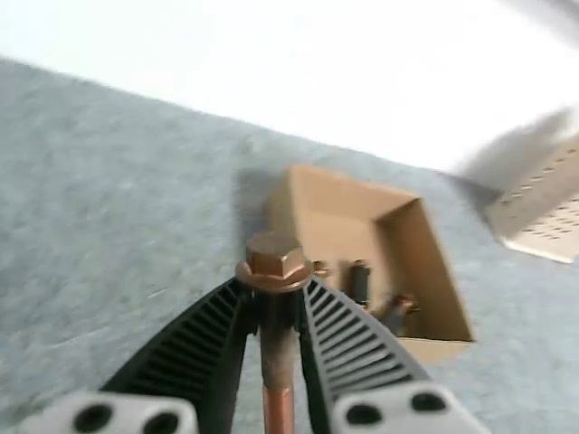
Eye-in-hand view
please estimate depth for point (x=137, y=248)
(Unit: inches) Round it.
Roughly 12 in from the viewpoint.
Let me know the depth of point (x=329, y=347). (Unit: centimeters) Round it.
Estimated at 9 cm.
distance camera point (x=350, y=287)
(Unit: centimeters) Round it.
Its depth is about 37 cm.
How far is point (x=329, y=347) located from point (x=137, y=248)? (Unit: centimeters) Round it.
Around 24 cm, point to point.
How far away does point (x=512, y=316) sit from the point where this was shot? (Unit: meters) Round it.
About 0.45 m.
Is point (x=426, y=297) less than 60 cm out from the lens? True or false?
true
